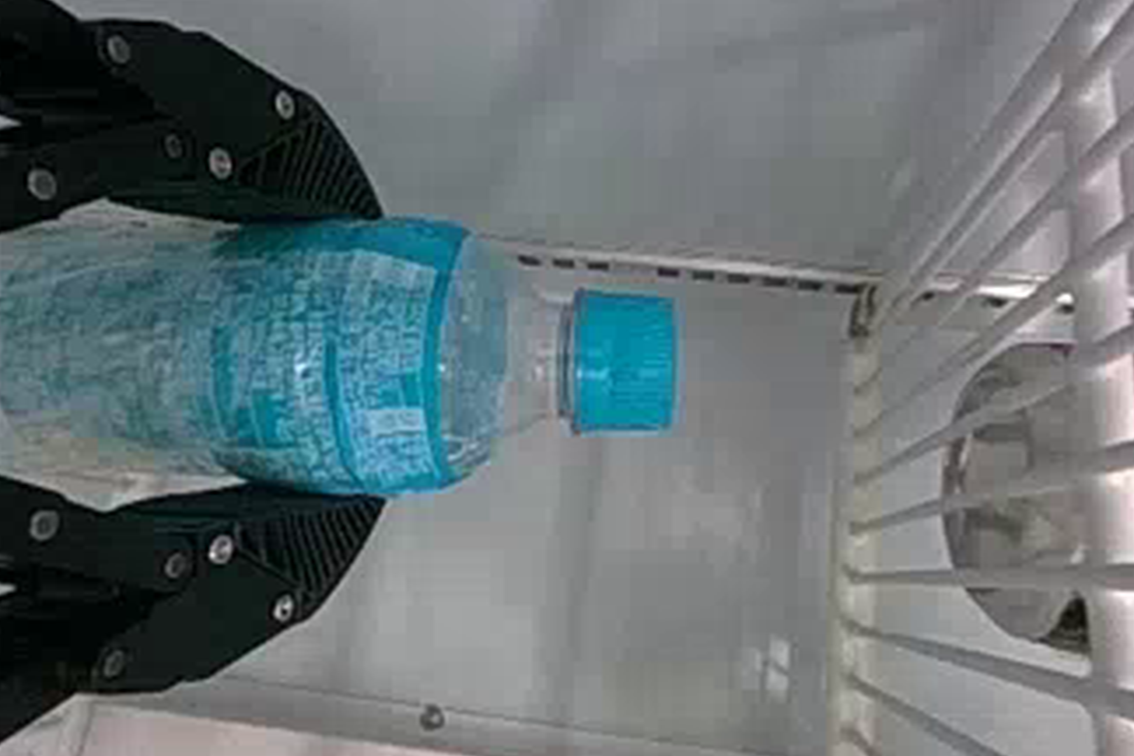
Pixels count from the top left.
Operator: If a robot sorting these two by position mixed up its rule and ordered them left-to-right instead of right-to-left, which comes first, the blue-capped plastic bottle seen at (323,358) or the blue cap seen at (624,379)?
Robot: The blue-capped plastic bottle.
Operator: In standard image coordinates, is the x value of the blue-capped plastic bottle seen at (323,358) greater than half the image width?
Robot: No.
